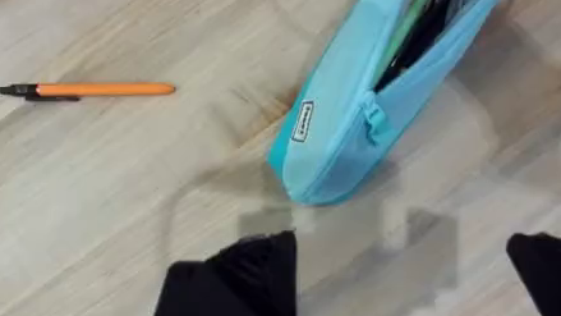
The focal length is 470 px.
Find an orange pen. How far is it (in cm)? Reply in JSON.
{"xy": [91, 90], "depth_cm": 39.5}
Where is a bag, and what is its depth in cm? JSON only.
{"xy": [385, 83], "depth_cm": 33.6}
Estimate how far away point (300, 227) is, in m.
0.408
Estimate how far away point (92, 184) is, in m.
0.403
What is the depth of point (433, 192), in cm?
41.1
